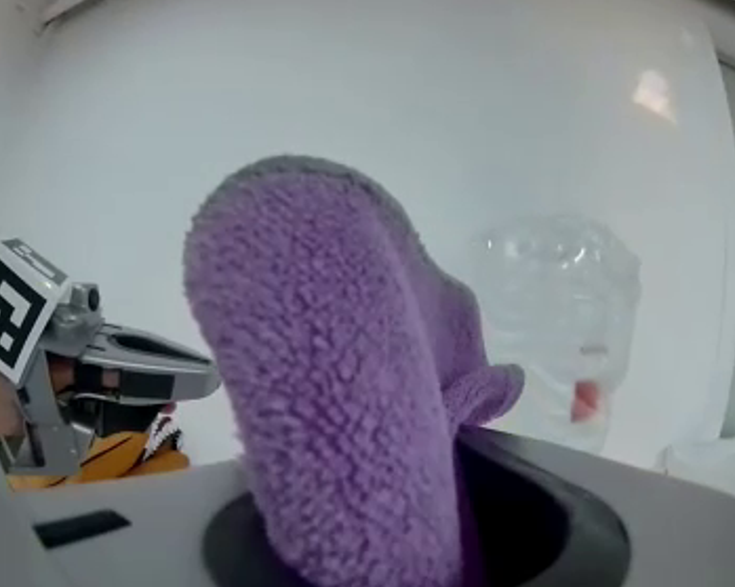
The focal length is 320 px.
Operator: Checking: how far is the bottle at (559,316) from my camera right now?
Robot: Approx. 0.341 metres
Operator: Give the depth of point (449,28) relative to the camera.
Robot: Approx. 0.847 metres
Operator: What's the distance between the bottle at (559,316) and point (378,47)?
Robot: Approx. 1.047 metres
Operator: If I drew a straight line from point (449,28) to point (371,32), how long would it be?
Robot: Approx. 0.271 metres
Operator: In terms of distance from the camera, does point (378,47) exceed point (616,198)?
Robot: Yes
